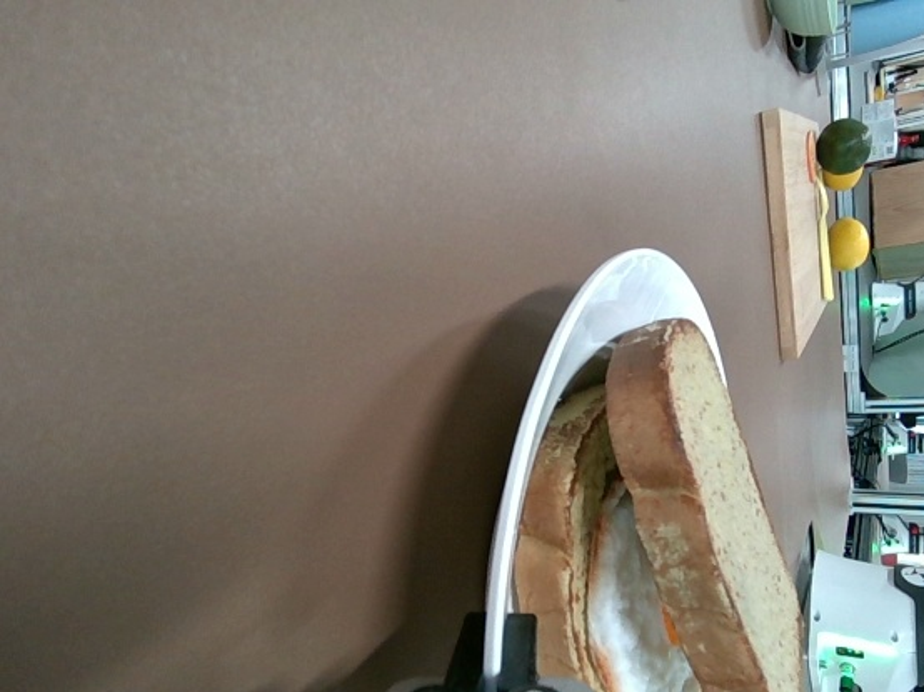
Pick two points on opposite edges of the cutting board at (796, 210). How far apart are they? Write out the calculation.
Real size ≈ 23.6 cm
Edge pixels: (788, 113), (807, 340)
Size in the image = √((807 − 788)² + (340 − 113)²) = 228 px
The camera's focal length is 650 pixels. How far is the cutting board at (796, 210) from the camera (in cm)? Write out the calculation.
Depth = focal length × real size / size in the image = 650 × 23.6 / 228 = 67.3 cm
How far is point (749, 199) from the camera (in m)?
0.533
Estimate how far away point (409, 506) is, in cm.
16.0
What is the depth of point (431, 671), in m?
0.166
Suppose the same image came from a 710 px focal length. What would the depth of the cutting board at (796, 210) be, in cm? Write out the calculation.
Depth = focal length × real size / size in the image = 710 × 23.6 / 228 = 73.5 cm
